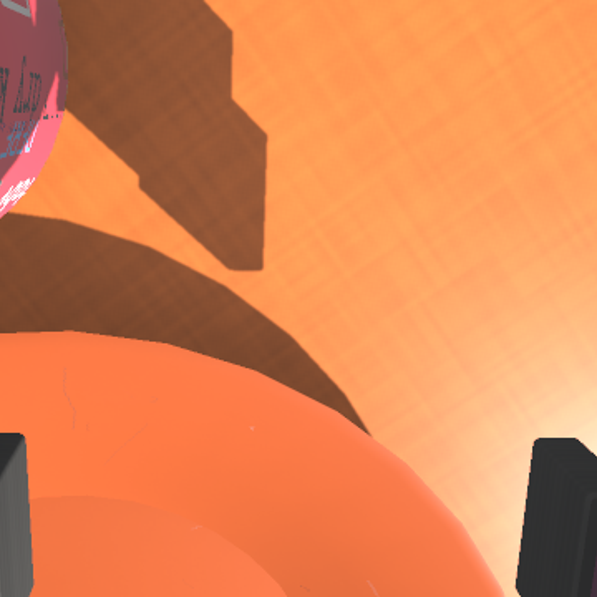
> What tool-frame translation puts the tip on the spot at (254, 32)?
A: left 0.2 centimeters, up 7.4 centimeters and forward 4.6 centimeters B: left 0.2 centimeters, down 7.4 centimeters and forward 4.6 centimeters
A
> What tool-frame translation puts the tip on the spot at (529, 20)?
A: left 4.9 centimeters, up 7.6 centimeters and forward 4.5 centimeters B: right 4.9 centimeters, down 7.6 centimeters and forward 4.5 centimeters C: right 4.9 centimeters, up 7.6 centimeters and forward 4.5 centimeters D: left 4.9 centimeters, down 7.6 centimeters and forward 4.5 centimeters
C
